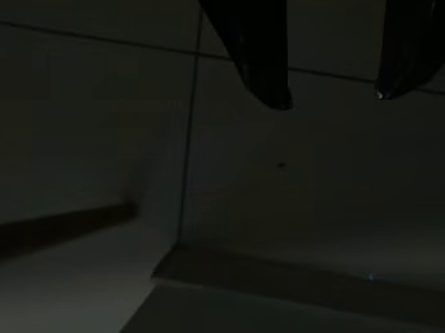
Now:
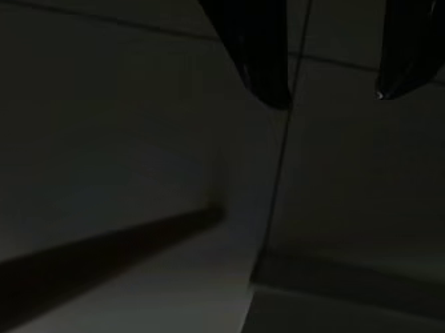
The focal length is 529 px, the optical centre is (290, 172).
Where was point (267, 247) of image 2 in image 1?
[182, 241]
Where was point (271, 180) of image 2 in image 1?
[180, 174]
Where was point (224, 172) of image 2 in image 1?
[135, 167]
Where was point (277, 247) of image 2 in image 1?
[192, 241]
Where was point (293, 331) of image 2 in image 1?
[183, 318]
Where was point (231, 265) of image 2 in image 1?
[146, 260]
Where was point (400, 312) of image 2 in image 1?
[303, 303]
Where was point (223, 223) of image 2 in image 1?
[136, 217]
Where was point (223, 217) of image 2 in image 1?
[136, 212]
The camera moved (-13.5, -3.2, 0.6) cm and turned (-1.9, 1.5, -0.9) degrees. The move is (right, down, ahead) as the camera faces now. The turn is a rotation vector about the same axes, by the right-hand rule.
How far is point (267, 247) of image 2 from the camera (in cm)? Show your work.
In image 1: (182, 241)
Lens distortion: small
Without the rotation = (182, 241) rotated by (1.9, -1.5, 0.9) degrees = (167, 222)
Parallax in x = 167 - 267 = -100 px
Pixels from centre = 167 - 290 = -123 px
Depth = (focal length * move right - pixels from centre * move ahead) / parallax = (529 * (-13.5) - (-123) * 0.6) / (-100) = (-7141.5 - (-73.8)) / (-100) = -7067.7 / (-100) = 70.7 cm
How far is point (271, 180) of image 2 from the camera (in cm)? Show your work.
In image 1: (180, 174)
Lens distortion: small
Without the rotation = (180, 174) rotated by (1.9, -1.5, 0.9) degrees = (166, 155)
Parallax in x = 166 - 271 = -105 px
Pixels from centre = 166 - 290 = -124 px
Depth = (focal length * move right - pixels from centre * move ahead) / parallax = (529 * (-13.5) - (-124) * 0.6) / (-105) = (-7141.5 - (-74.4)) / (-105) = -7067.1 / (-105) = 67.3 cm
